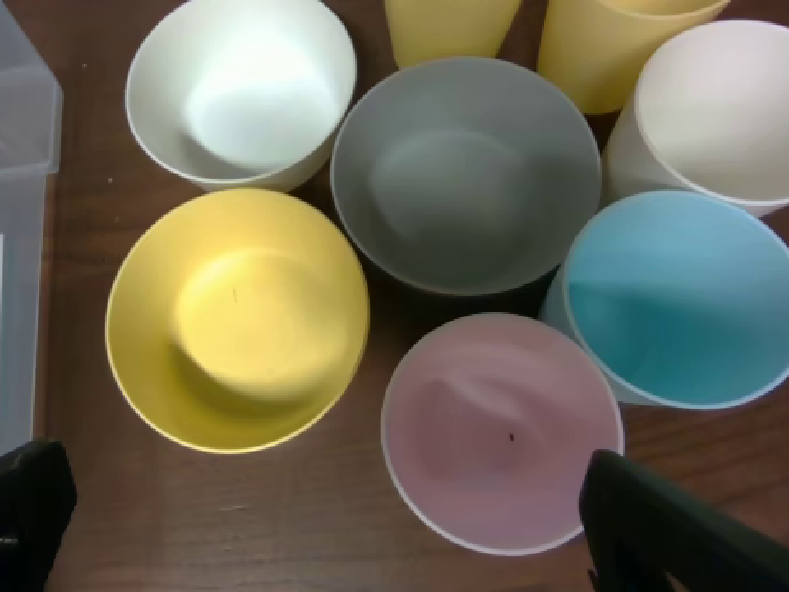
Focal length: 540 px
Question: Determine the lateral and vertical displacement of the end effector required to align it with the white cup at pixel (x=730, y=132) in the gripper's own frame.
Answer: You'd go 7.2 inches to the right and 1.5 inches up.

Question: How far is the white cup at pixel (x=730, y=132) from where the picture was taken?
Answer: Close to 9.3 inches.

Question: Is the target, the light blue cup at pixel (x=679, y=293), left or right of where the fingers are?
Answer: That's right.

Question: Is the pink cup at pixel (x=500, y=411) leftwards compared to the claw?
Answer: no

Question: From the fingertips, how far forward (along the gripper axis) is the pink cup at pixel (x=500, y=411)?
Answer: The pink cup at pixel (x=500, y=411): 5.2 inches.

Question: Does the yellow bowl at pixel (x=237, y=319) appear on the right-hand side relative to the gripper?
Answer: no

Question: From the tips of the fingers, how far forward along the approach axis is the light blue cup at pixel (x=679, y=293)?
Answer: 5.4 inches forward.

